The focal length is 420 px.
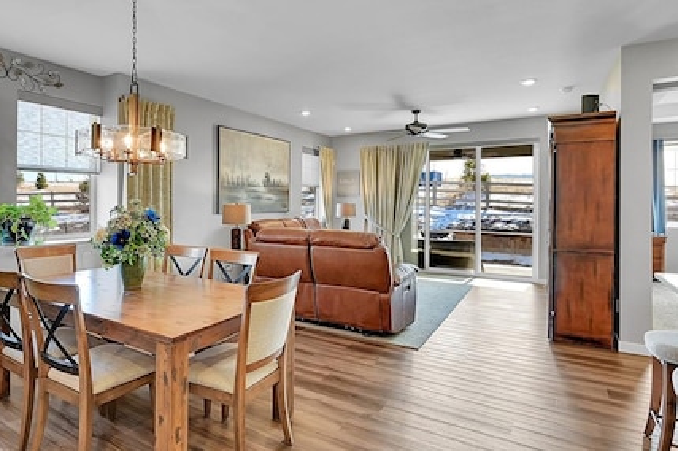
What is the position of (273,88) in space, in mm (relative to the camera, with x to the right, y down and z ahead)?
(-808, -1660, 4957)

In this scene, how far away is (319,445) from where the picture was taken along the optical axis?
7.65 feet

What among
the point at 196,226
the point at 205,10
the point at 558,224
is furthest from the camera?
the point at 196,226

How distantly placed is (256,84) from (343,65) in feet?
3.76

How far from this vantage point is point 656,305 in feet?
20.3

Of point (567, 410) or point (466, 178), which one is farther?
point (466, 178)

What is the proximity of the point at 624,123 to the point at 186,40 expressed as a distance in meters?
3.83

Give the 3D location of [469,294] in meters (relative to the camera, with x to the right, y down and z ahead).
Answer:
(1.78, 0.96, 6.37)

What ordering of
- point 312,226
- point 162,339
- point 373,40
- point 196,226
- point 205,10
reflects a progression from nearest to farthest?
1. point 162,339
2. point 205,10
3. point 373,40
4. point 196,226
5. point 312,226

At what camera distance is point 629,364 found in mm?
3839

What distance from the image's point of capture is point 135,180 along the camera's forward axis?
4.22m

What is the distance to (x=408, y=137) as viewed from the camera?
26.9ft

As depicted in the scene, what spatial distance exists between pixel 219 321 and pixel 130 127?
1.45 meters

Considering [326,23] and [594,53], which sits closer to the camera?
[326,23]

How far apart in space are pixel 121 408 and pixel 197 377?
970 millimetres

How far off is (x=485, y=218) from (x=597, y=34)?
458 cm

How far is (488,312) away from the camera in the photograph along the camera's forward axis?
17.7 feet

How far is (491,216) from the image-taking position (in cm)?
795

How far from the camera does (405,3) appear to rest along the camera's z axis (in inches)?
115

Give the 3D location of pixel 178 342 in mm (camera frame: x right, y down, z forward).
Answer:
(-685, 491, 1718)

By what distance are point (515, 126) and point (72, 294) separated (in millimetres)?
7360

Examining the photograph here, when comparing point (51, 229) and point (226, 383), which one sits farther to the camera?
point (51, 229)

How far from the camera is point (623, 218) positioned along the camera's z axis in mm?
4100
